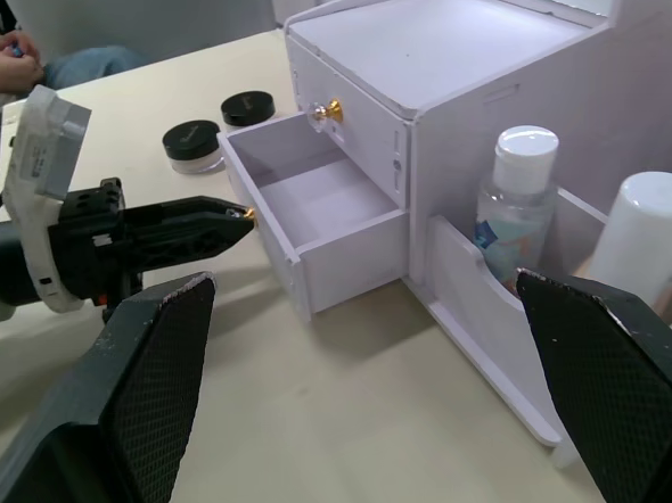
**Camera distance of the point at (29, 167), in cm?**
About 21.2 cm.

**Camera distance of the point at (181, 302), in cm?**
About 8.2 cm.

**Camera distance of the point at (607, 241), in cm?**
About 17.0 cm.

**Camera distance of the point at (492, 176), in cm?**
About 20.5 cm.

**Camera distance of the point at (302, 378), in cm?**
About 25.5 cm.

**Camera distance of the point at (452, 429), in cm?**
About 22.7 cm.

